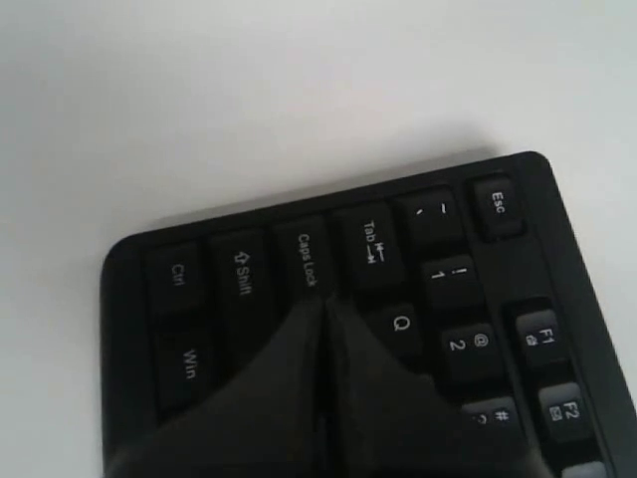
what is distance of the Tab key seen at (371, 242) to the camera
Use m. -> 0.142
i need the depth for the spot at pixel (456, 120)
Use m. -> 0.166
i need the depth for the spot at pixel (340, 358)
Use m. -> 0.085
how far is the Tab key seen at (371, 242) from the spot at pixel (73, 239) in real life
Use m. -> 0.096
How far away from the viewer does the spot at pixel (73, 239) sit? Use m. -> 0.160
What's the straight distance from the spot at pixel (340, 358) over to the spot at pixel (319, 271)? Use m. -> 0.057
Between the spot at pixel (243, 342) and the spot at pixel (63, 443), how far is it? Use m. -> 0.063
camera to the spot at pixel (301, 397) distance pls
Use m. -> 0.070
